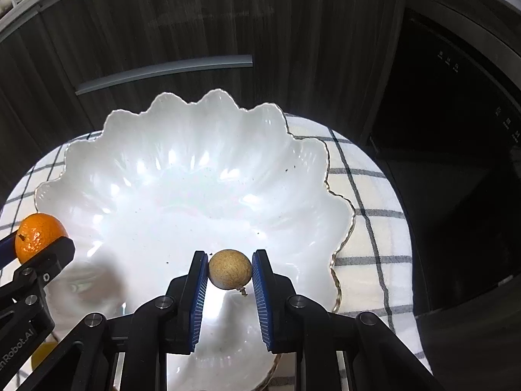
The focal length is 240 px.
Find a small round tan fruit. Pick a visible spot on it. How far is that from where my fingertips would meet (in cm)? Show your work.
Where the fingertips would meet: at (231, 260), depth: about 12.9 cm
Small round tan fruit: at (229, 269), depth: about 11.3 cm
Ahead = object depth - fingertip depth = 11.3 - 12.9 = -1.6 cm
Right of the fingertips: about -0.1 cm
Down from the fingertips: about 0.0 cm
Total distance = sqrt(ahead^2 + right^2 + down^2) = sqrt((-1.6)^2 + (-0.1)^2 + 0.0^2) = 1.6 cm
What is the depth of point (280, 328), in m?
0.065
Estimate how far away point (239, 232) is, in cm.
21.3
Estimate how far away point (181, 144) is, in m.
0.260
